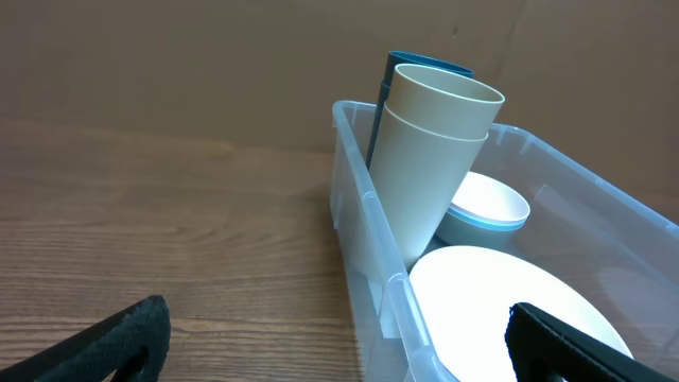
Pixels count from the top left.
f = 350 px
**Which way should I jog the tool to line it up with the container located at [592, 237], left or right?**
My answer: right.

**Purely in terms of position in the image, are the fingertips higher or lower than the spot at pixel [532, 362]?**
The fingertips are higher in the image.

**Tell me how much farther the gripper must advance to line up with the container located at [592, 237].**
The container located at [592, 237] is 230 millimetres ahead.

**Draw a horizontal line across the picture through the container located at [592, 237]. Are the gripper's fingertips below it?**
Yes.

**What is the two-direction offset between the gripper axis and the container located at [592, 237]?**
Go 264 millimetres right and 127 millimetres down.

